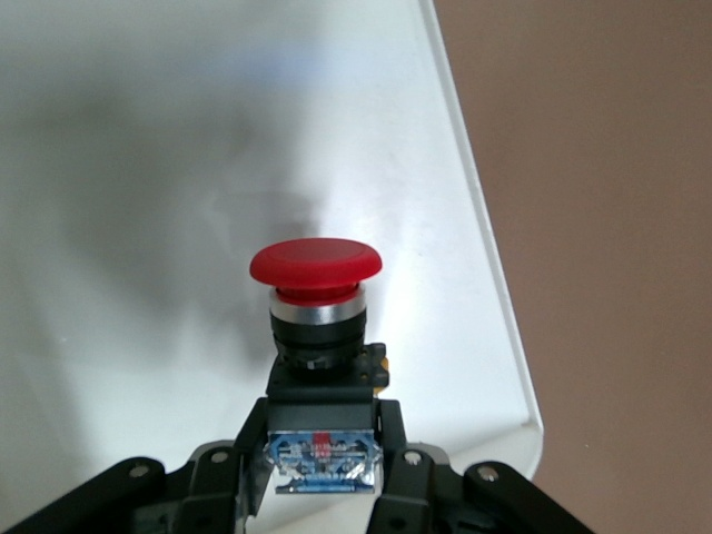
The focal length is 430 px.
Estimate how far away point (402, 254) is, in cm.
21.6
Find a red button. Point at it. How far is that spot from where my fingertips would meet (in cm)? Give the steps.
Where the fingertips would meet: at (330, 425), depth ~ 16.4 cm
Red button: at (315, 272), depth ~ 12.8 cm
Ahead = object depth - fingertip depth = 12.8 - 16.4 = -3.6 cm
Right of the fingertips ~ -0.2 cm
Down from the fingertips ~ -5.9 cm
Total distance = sqrt(ahead**2 + right**2 + down**2) = sqrt((-3.6)**2 + (-0.2)**2 + (-5.9)**2) = 6.9 cm
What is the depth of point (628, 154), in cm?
35.8
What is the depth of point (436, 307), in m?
0.224
